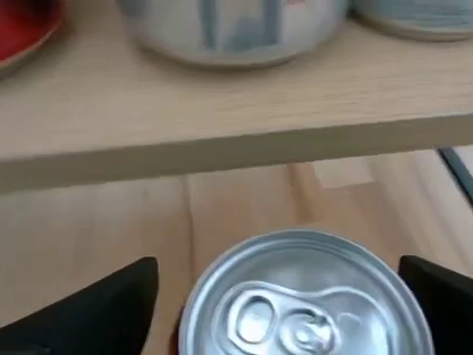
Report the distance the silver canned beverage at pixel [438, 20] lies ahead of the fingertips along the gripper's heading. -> around 2 cm
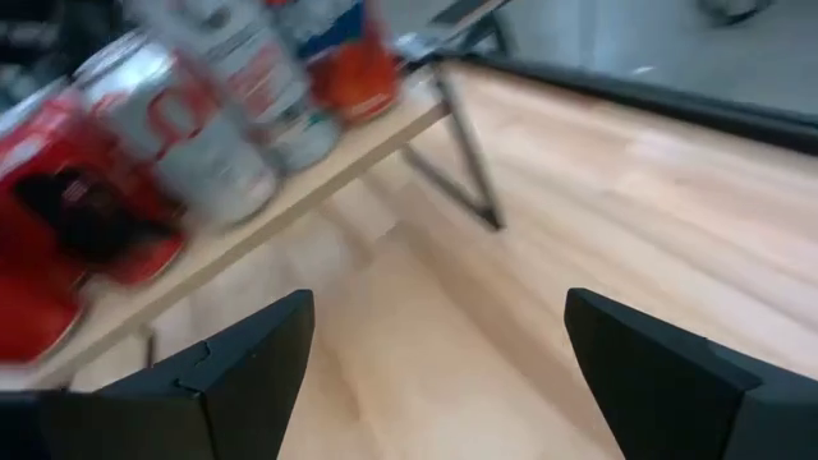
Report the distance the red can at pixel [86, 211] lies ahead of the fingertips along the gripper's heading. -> around 15 cm
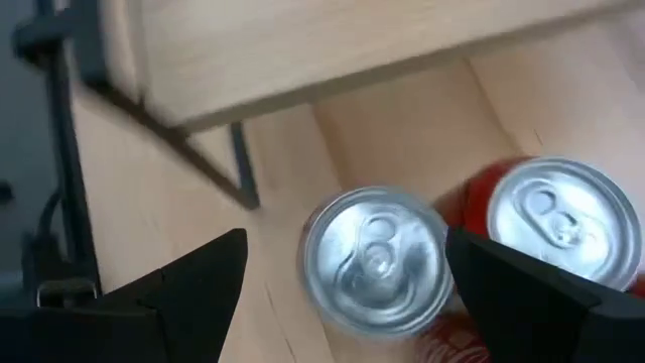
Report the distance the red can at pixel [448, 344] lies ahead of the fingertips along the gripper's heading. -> around 4 cm
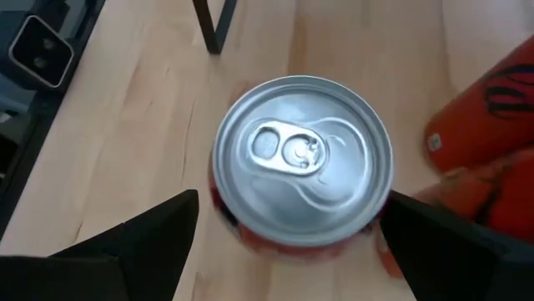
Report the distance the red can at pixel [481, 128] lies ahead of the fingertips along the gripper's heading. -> around 6 cm
